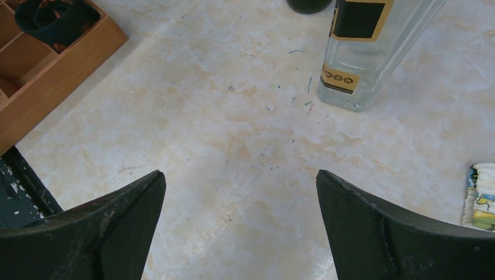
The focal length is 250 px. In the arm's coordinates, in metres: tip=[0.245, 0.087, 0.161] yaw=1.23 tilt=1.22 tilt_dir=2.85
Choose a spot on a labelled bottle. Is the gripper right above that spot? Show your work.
Labelled bottle: at (379, 26)
Where the gripper would land: (259, 204)
Error right in the image ≈ 0.099 m
Error up in the image ≈ 0.110 m
Image right, in the arm's axes = (cos(yaw), sin(yaw)) = (cos(1.23), sin(1.23)) = (0.334, 0.942)
Image up, in the arm's axes = (-sin(yaw), cos(yaw)) = (-0.942, 0.334)
Move = error right × image right + error up × image up = 0.099 × (0.334, 0.942) + 0.110 × (-0.942, 0.334) = (-0.071, 0.130) m
Goal = tip + move = (0.245, 0.087) + (-0.071, 0.130) = (0.174, 0.217) m
Length of the move = √((-0.071)² + 0.130²) = 0.148 m
Lined up (within 0.02 m)? 0.148 ≥ 0.02, so no
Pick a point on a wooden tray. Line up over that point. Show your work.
Wooden tray: at (45, 73)
Where the gripper would land: (259, 204)
Error right in the image ≈ -0.280 m
Error up in the image ≈ 0.167 m
Image right, in the arm's axes = (cos(yaw), sin(yaw)) = (cos(1.23), sin(1.23)) = (0.334, 0.942)
Image up, in the arm's axes = (-sin(yaw), cos(yaw)) = (-0.942, 0.334)
Move = error right × image right + error up × image up = -0.280 × (0.334, 0.942) + 0.167 × (-0.942, 0.334) = (-0.251, -0.208) m
Goal = tip + move = (0.245, 0.087) + (-0.251, -0.208) = (-0.006, -0.121) m
Length of the move = √((-0.251)² + (-0.208)²) = 0.326 m
Lined up already (within 0.02 m)? 0.326 ≥ 0.02, so no
